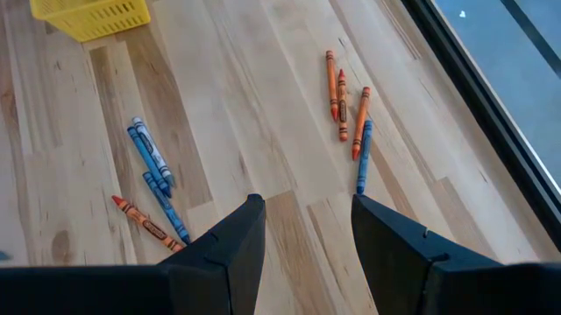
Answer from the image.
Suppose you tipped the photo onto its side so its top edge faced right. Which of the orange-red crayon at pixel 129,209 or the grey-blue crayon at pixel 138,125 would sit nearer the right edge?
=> the grey-blue crayon
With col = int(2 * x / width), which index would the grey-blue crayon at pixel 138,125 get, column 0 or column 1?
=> column 0
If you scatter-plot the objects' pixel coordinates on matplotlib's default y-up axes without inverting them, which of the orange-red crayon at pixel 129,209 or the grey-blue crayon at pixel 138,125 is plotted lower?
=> the grey-blue crayon
